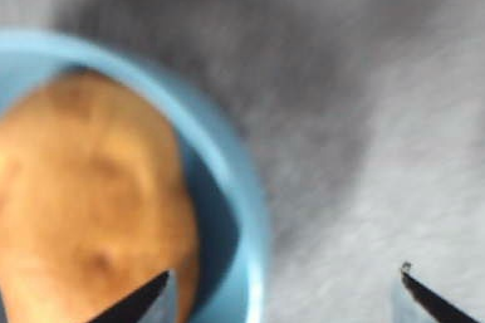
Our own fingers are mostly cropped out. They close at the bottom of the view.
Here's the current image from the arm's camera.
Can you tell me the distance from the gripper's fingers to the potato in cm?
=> approx. 6.6 centimeters
